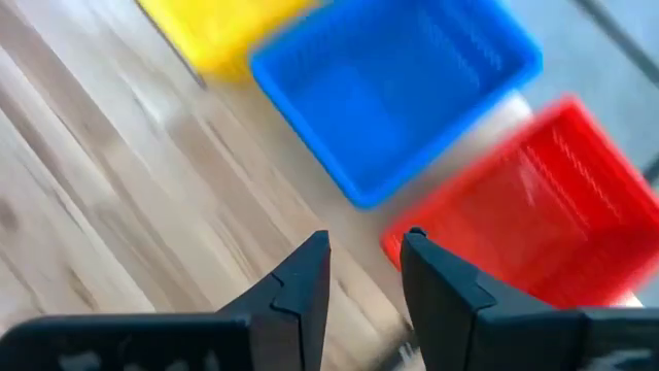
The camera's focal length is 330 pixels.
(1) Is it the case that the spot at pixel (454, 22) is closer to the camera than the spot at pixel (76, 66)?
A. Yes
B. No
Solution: A
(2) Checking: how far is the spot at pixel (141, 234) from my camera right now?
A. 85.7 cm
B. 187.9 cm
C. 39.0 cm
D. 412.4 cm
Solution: C
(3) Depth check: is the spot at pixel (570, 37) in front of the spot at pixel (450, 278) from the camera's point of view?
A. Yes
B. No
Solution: B
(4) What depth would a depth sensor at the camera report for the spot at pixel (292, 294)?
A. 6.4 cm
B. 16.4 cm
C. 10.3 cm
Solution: A
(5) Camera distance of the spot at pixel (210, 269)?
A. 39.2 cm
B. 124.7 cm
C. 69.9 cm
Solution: A
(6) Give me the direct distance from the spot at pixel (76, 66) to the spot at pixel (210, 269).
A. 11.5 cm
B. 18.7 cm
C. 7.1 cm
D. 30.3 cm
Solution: D
